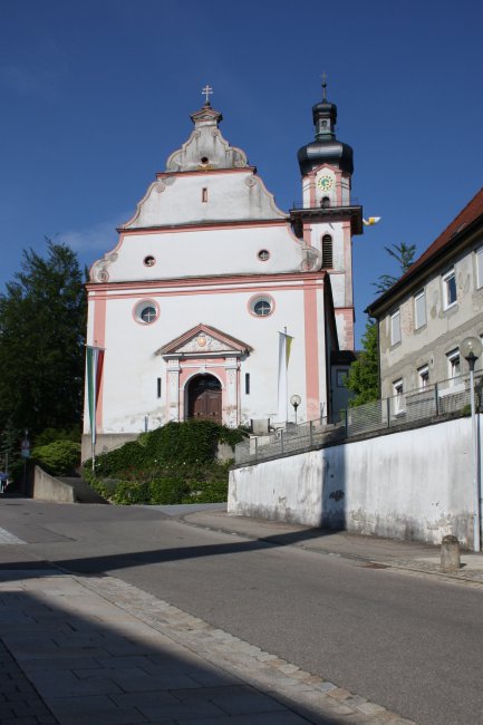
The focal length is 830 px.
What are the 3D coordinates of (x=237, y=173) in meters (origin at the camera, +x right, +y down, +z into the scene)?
(-0.23, -9.85, 43.00)

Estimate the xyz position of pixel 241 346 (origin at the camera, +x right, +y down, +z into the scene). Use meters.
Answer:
(0.00, -0.80, 40.62)

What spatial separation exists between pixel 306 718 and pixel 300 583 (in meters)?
6.04

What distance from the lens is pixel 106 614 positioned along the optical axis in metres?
8.13

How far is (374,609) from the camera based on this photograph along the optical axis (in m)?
8.59

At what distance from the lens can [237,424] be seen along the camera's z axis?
1570 inches

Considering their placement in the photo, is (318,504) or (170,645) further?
(318,504)

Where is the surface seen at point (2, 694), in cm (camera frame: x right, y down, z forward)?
(-144, 200, 499)

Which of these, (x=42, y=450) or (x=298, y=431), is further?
(x=42, y=450)

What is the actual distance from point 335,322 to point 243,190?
1541cm

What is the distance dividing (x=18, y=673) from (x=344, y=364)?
4453 centimetres

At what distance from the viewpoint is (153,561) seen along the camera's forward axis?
1343cm

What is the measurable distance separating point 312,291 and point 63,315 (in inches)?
877

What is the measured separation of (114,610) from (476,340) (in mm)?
10828

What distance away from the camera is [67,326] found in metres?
56.2

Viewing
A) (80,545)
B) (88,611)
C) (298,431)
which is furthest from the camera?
(298,431)

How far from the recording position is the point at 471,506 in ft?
49.4

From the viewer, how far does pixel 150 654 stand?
627 cm

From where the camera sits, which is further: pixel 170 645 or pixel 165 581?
pixel 165 581

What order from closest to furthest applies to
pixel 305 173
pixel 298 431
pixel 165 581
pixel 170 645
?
1. pixel 170 645
2. pixel 165 581
3. pixel 298 431
4. pixel 305 173

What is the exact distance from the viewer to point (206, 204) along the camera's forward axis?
42719 mm

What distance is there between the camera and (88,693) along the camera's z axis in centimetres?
505

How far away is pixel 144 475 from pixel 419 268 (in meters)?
16.7
